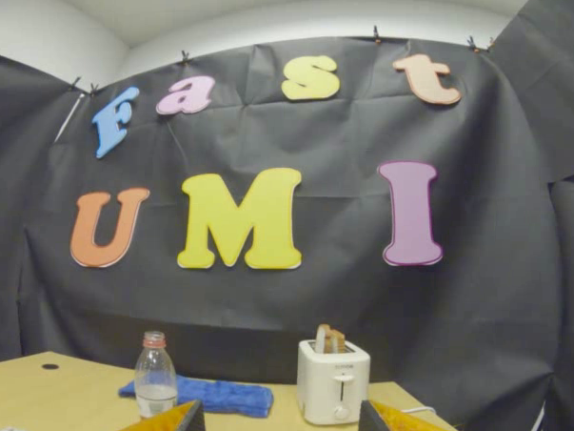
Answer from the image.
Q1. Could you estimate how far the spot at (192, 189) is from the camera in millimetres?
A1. 894 mm

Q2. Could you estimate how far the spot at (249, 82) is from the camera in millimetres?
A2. 1052 mm

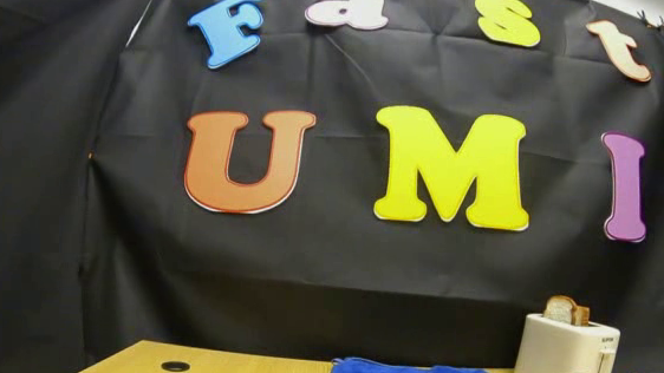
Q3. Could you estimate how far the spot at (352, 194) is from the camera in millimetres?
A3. 796 mm

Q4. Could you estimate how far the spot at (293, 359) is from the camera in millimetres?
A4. 699 mm

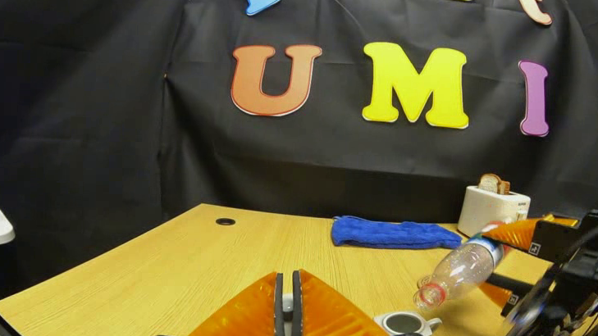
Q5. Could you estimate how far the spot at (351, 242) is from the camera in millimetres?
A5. 572 mm

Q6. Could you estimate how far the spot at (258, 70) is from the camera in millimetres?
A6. 823 mm

